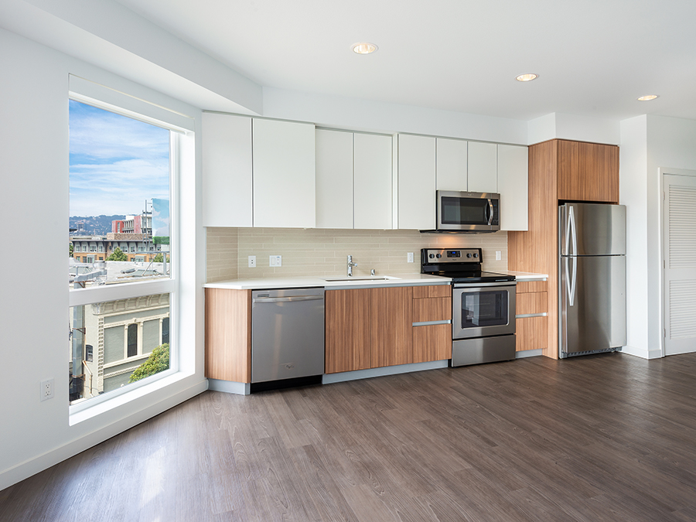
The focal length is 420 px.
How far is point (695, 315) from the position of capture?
4.53 m

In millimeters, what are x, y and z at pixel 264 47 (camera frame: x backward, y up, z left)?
(-2884, 1454, 563)

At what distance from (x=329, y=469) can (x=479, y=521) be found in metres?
0.81

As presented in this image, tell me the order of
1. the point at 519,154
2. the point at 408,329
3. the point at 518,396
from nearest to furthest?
the point at 518,396 → the point at 408,329 → the point at 519,154

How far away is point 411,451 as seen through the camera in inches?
96.7

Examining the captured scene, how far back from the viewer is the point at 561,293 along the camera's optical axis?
431 centimetres

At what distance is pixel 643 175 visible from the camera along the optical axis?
4312mm

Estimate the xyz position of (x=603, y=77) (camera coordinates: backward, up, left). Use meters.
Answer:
(-3.29, 1.47, -2.06)

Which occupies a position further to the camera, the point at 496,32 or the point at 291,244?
the point at 291,244

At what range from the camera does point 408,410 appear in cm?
307

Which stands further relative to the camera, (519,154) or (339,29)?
(519,154)

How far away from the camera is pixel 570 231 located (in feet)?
14.0

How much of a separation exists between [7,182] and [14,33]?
0.75m

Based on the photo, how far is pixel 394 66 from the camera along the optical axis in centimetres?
315

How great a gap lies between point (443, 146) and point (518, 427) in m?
2.75

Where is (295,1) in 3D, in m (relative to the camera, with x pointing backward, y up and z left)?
(-2.32, 1.42, 0.29)

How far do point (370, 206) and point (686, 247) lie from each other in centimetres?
353

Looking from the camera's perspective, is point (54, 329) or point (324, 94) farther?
point (324, 94)

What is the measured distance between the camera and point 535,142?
4514 mm

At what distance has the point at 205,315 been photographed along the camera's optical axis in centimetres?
353

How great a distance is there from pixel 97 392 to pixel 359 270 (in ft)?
8.15

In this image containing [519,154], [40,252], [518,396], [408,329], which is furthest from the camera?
[519,154]

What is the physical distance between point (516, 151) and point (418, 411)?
310 cm
